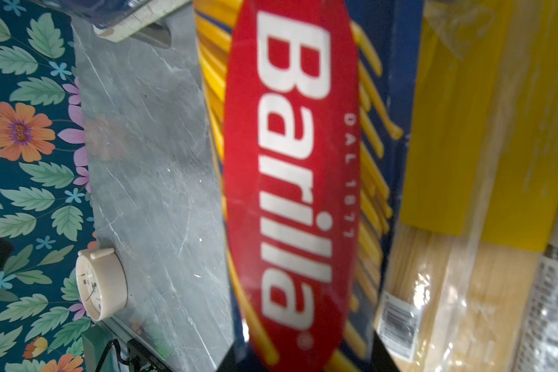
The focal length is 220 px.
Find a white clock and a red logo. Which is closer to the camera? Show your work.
White clock: pixel (102, 287), depth ~ 39.7 cm
Red logo: pixel (292, 137), depth ~ 4.5 cm
Compare the depths: 4.5 < 39.7
Answer: red logo
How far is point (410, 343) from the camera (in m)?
0.14
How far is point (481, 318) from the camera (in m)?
0.12
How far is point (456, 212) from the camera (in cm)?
11.7
